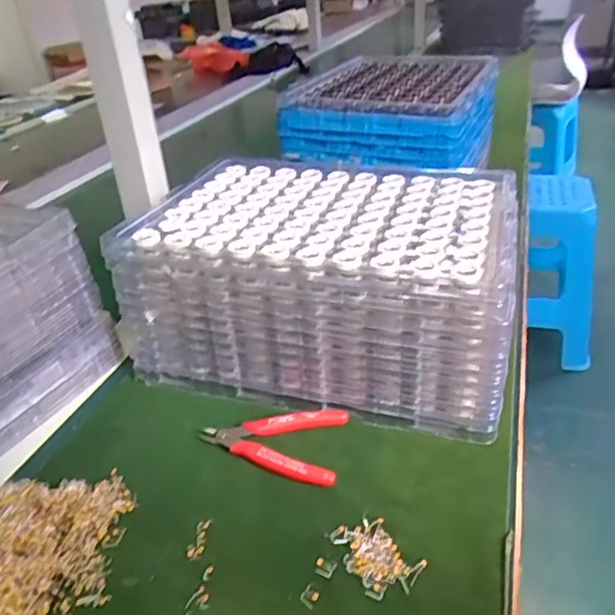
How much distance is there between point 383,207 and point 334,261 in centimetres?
11.8

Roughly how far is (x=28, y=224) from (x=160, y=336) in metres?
0.156

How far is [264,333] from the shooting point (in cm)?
49.9

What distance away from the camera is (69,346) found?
1.804 ft

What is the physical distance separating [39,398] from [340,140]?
0.539m

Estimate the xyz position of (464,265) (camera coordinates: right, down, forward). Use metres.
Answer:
(0.123, -0.033, 0.450)

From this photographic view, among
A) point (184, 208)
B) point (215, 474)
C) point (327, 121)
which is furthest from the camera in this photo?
point (327, 121)

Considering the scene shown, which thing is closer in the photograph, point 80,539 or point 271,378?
point 80,539

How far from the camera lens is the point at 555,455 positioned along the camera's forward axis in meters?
1.437

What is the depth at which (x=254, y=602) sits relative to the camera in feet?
1.232

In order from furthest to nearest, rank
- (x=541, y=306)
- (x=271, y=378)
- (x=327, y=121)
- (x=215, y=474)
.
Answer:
(x=541, y=306) → (x=327, y=121) → (x=271, y=378) → (x=215, y=474)

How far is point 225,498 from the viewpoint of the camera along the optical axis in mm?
446

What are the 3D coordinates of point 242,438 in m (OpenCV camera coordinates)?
(-0.055, 0.112, 0.494)

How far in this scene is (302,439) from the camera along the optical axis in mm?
491

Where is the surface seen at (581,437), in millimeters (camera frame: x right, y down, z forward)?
(708, 335, 1485)

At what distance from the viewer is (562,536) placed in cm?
129.7

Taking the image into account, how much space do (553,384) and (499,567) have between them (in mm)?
1287

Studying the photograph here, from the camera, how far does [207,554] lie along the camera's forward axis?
40.4 centimetres

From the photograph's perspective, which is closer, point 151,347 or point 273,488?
point 273,488

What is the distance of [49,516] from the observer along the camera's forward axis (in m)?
0.414

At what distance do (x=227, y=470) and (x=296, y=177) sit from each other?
1.115 feet

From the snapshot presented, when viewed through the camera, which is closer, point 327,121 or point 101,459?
point 101,459

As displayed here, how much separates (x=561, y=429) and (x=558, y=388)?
0.387 ft
